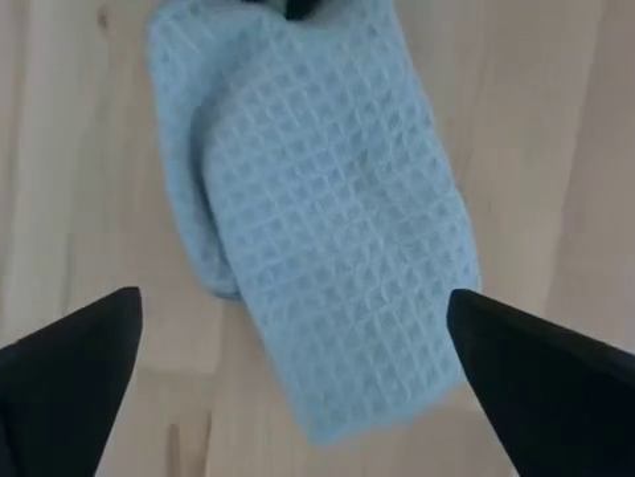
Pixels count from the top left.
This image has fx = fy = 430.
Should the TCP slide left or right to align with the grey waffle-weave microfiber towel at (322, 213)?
right
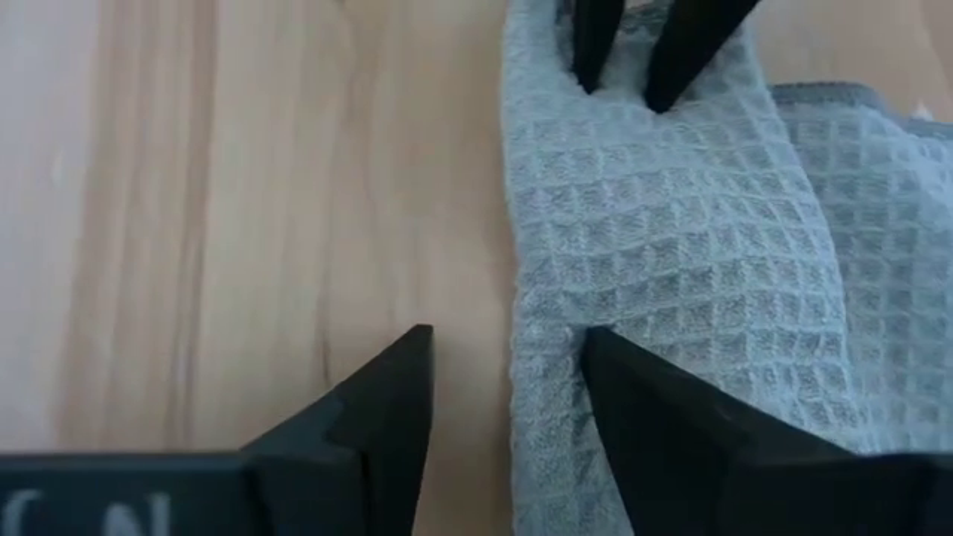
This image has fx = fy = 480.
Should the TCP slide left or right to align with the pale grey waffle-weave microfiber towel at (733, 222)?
right
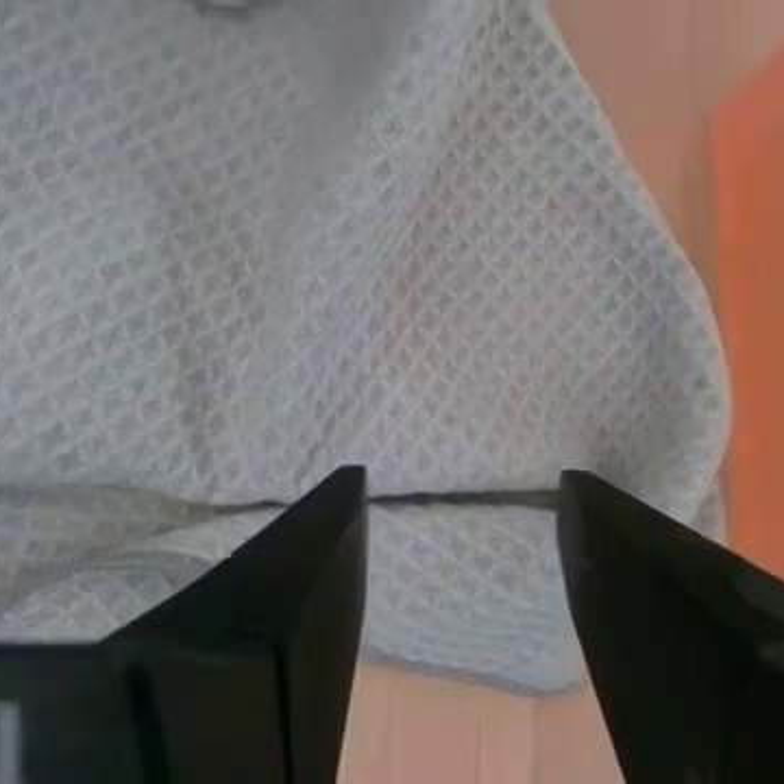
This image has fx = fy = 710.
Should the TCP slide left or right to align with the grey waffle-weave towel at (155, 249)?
left
